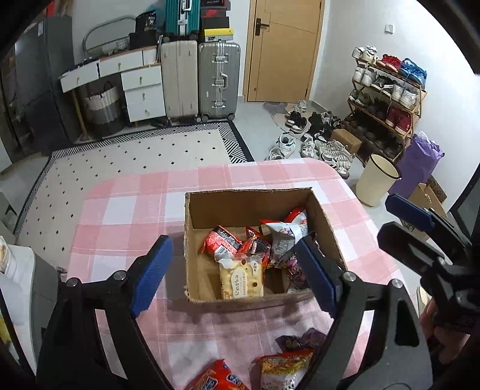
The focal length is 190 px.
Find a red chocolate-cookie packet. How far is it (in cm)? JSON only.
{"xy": [220, 241], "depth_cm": 34.6}
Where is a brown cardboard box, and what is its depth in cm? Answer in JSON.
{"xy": [342, 136], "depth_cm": 167.6}
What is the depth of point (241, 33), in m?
1.717
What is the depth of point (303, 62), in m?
2.155
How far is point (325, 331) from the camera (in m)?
0.247
